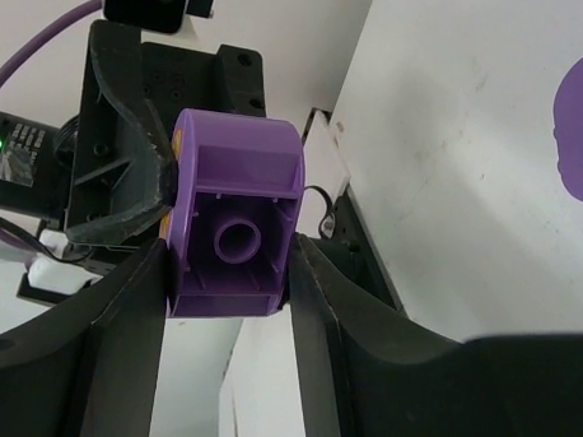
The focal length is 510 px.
The z-distance from the camera to the purple lego at (229, 226) is 14.5 cm.
